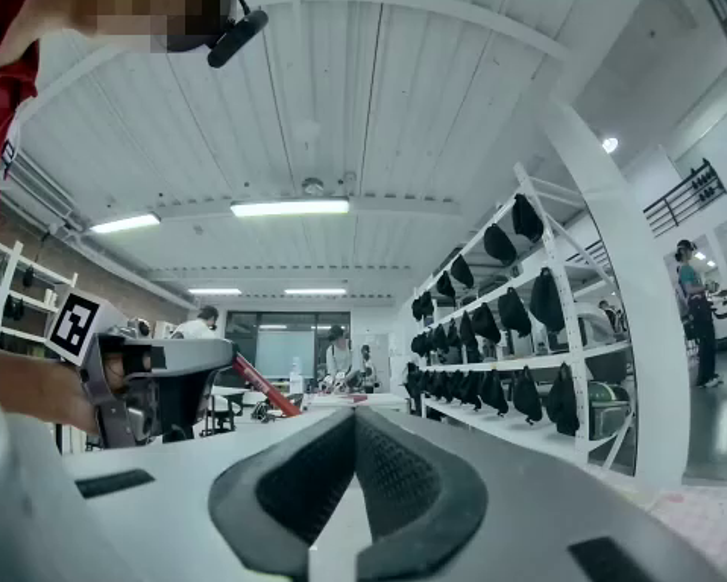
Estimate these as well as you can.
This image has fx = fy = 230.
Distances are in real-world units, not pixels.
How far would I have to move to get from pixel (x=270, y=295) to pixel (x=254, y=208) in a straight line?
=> 3.18 metres.
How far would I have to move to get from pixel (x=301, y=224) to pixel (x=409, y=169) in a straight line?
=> 1.60 metres.
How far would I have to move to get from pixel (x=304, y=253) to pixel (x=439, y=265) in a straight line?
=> 2.39 metres.
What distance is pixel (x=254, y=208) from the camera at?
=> 2.08 metres.
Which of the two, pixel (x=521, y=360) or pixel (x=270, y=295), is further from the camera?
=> Pixel (x=270, y=295).
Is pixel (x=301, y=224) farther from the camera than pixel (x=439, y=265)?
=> Nope.
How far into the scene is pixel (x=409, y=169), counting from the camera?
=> 2.19 metres.
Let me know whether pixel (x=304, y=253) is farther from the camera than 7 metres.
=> Nope.
